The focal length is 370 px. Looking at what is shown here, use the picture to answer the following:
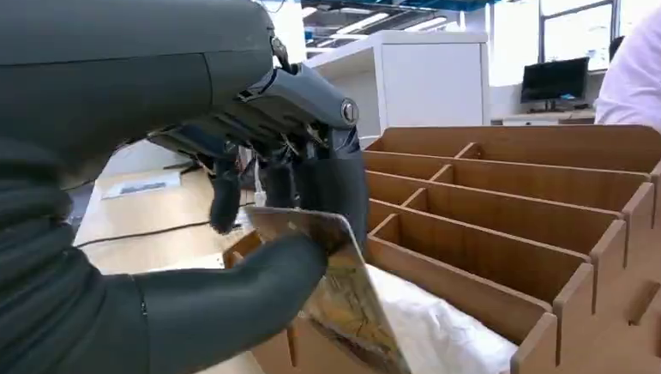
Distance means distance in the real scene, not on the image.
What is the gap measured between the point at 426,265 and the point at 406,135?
14.9cm

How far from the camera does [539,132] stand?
0.681 feet

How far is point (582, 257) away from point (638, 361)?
0.078 meters

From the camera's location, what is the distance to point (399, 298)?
0.523 ft

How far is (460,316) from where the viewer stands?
142mm

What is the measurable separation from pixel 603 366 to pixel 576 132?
4.43 inches

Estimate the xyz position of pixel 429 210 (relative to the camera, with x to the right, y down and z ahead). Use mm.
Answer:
(59, 14, 221)

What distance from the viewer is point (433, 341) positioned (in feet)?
0.466

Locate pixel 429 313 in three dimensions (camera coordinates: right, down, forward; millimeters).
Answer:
(40, 51, 147)

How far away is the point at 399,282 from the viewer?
0.171 metres

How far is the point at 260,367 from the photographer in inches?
9.75

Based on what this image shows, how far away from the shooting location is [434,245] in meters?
0.190

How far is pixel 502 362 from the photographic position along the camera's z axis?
0.122m

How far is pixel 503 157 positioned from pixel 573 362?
12.9 centimetres
